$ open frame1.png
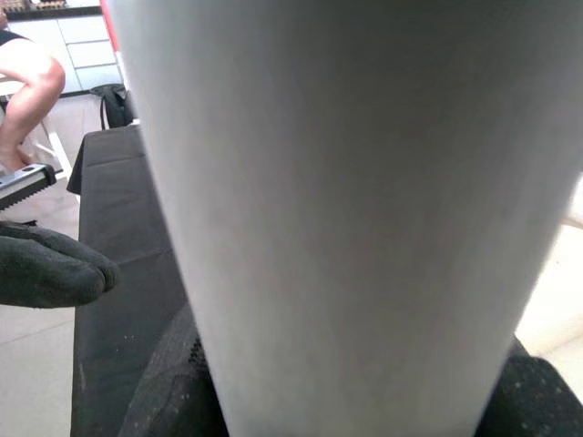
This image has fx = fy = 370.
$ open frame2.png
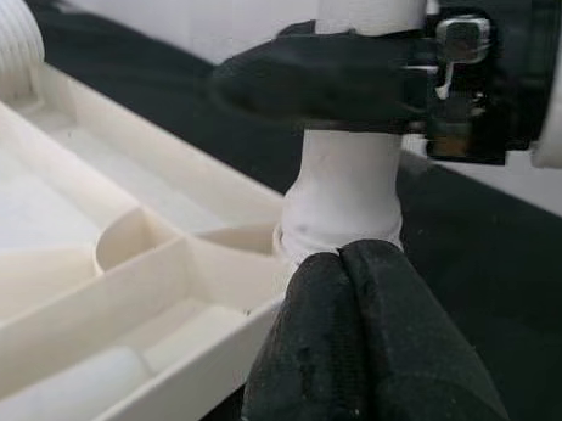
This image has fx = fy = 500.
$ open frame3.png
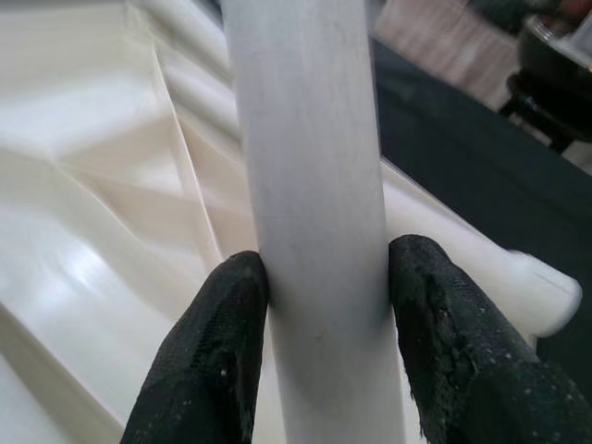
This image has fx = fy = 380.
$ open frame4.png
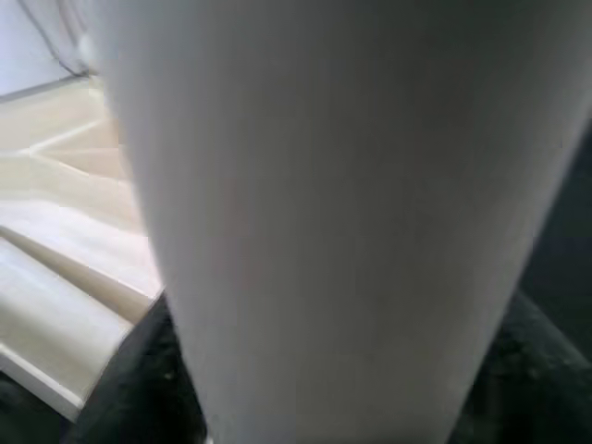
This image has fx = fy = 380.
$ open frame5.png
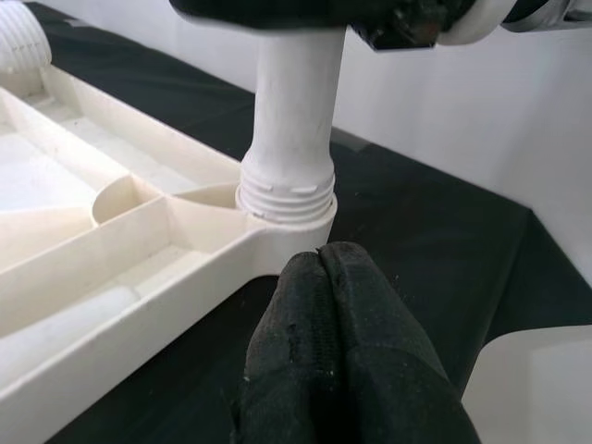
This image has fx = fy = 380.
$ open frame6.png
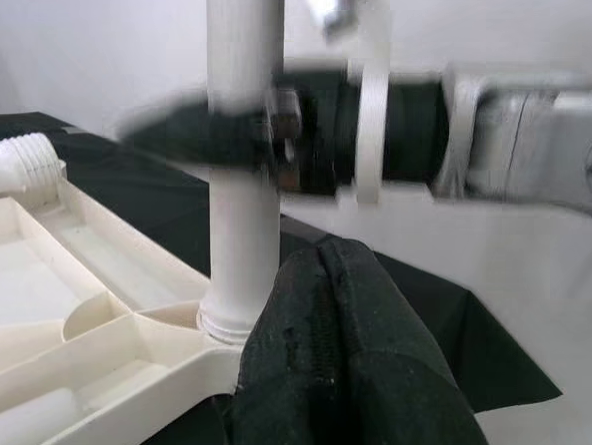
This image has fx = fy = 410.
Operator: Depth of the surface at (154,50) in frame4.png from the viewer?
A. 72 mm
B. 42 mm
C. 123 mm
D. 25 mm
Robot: B. 42 mm
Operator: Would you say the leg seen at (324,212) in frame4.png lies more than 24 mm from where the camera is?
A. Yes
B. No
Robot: A. Yes
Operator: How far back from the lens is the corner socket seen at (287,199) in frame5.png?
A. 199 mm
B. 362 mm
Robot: A. 199 mm
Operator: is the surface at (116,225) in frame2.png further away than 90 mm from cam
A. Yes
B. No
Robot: A. Yes
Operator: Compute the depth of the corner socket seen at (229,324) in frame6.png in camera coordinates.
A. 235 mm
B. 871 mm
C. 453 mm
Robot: A. 235 mm
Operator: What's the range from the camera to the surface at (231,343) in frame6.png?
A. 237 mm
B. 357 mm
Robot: A. 237 mm
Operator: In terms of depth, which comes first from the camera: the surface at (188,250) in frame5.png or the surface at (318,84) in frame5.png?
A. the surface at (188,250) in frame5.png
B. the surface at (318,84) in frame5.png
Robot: B. the surface at (318,84) in frame5.png
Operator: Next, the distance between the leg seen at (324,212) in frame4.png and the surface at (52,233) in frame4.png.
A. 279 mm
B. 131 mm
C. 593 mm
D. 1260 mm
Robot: A. 279 mm
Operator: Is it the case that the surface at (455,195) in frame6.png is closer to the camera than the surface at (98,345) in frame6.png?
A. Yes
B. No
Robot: A. Yes
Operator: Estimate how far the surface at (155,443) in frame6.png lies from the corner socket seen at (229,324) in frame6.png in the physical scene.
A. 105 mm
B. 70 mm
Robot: B. 70 mm
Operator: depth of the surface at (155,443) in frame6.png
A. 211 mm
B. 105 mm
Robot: A. 211 mm
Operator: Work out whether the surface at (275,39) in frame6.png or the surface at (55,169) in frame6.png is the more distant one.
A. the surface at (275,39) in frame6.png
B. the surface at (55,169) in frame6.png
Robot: B. the surface at (55,169) in frame6.png
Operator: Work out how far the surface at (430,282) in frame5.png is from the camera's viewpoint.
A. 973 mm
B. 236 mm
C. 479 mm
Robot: B. 236 mm
